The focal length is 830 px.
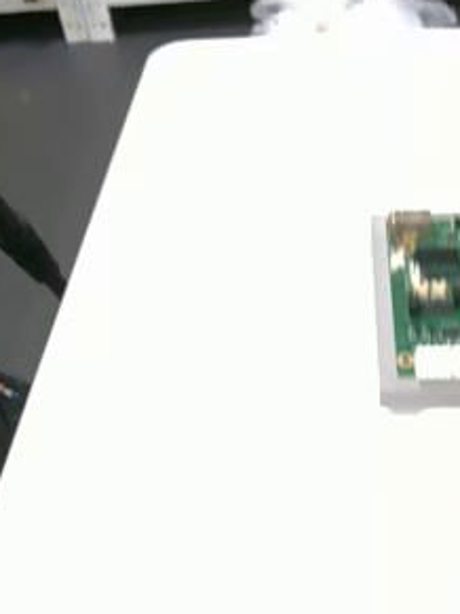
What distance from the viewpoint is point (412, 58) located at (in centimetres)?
107.1

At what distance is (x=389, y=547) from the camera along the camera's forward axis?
53.5cm

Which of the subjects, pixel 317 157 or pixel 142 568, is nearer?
pixel 142 568

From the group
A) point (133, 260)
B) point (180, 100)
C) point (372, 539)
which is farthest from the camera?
point (180, 100)

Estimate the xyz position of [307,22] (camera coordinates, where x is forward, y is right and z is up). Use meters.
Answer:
(2.594, 0.240, 0.878)

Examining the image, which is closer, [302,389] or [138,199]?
[302,389]

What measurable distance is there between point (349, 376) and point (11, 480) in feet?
0.884

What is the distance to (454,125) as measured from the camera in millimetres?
928

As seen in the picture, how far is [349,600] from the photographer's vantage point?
0.509 m

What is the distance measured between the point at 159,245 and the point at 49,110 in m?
1.894

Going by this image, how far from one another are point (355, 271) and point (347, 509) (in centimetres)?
26.1

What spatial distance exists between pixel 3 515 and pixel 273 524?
19.2 cm

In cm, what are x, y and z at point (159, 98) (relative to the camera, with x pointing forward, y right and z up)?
(105.4, -8.7, 26.0)

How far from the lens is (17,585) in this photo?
0.542 meters

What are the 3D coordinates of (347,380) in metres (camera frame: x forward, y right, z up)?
(0.653, 0.093, -0.059)

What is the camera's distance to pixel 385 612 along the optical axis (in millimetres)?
500

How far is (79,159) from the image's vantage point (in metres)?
2.332

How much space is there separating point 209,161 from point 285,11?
1.943 meters

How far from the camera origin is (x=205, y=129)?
0.981 metres

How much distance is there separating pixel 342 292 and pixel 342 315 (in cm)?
3.0

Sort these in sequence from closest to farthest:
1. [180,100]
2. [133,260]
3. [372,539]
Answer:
[372,539]
[133,260]
[180,100]

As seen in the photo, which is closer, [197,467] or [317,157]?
[197,467]

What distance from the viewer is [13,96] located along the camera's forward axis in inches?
104.76
